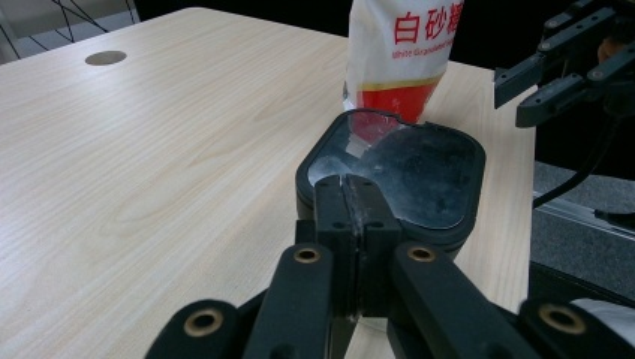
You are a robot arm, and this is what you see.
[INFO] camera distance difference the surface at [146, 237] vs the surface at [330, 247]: 14 cm
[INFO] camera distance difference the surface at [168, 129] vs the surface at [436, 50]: 6 cm
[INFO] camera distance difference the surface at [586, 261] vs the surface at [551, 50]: 62 cm
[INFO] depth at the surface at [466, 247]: 22 cm
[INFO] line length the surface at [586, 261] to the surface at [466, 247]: 92 cm
